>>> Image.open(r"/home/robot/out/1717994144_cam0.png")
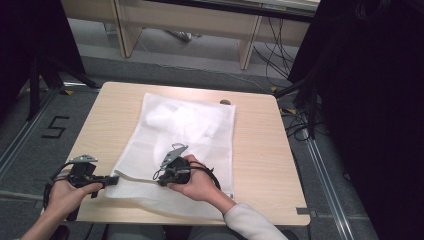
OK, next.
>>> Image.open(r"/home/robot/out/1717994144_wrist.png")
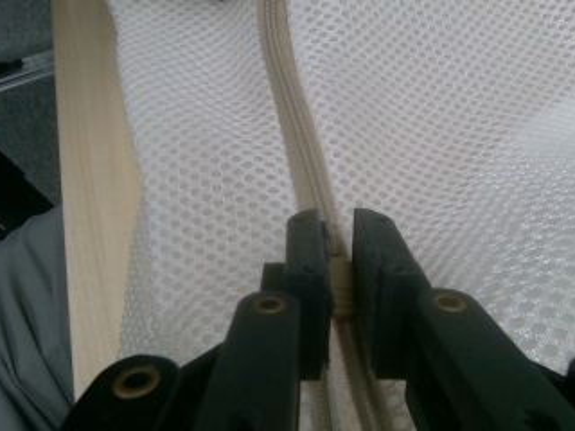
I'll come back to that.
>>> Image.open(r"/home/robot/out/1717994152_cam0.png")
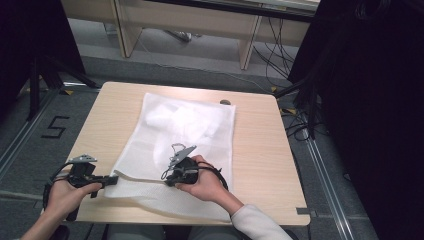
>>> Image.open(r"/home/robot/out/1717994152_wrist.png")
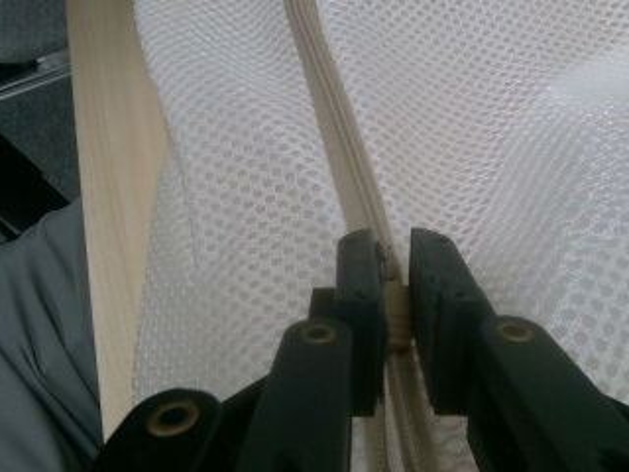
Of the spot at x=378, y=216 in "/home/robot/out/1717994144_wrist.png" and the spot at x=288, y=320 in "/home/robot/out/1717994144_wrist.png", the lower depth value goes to the spot at x=288, y=320 in "/home/robot/out/1717994144_wrist.png".
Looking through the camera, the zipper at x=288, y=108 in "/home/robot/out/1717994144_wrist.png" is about 6.1 in away.
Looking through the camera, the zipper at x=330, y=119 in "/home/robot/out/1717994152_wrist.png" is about 6.1 in away.
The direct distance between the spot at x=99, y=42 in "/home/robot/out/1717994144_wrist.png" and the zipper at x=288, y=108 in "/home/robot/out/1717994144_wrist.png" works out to 5.6 in.
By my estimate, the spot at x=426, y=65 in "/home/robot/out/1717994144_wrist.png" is 6.5 in from the camera.
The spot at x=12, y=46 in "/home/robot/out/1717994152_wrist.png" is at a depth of 52.2 in.
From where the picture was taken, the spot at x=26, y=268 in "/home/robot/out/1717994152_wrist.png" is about 10.0 in away.
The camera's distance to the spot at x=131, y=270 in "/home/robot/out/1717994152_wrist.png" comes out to 7.1 in.
